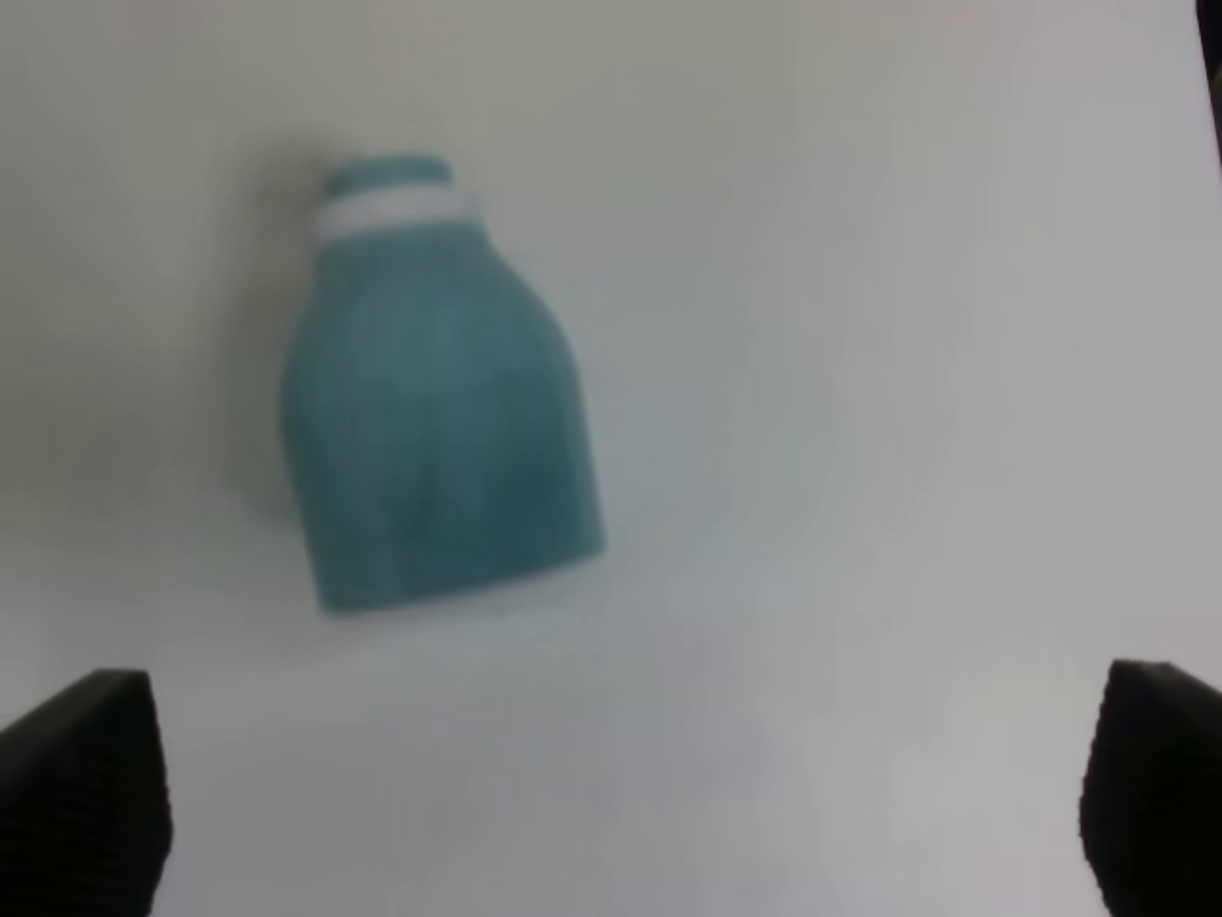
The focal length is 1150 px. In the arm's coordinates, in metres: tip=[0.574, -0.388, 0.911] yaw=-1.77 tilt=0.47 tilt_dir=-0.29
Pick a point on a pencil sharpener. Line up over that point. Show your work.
Pencil sharpener: at (436, 469)
Where the gripper would land: (590, 632)
Offset right in the picture ≈ -0.032 m
Offset up in the picture ≈ 0.036 m
Picture right, in the arm's axes = (cos(yaw), sin(yaw)) = (cos(-1.77), sin(-1.77)) = (-0.198, -0.980)
Picture up, in the arm's axes = (-sin(yaw), cos(yaw)) = (0.980, -0.198)
Move = offset right · picture right + offset up · picture up = -0.032 · (-0.198, -0.980) + 0.036 · (0.980, -0.198) = (0.042, 0.024) m
Target = tip + move = (0.574, -0.388) + (0.042, 0.024) = (0.616, -0.364) m
Distance to move = √(0.042² + 0.024²) = 0.048 m
Lined up to begin with (within 0.02 m)? 0.048 ≥ 0.02, so no
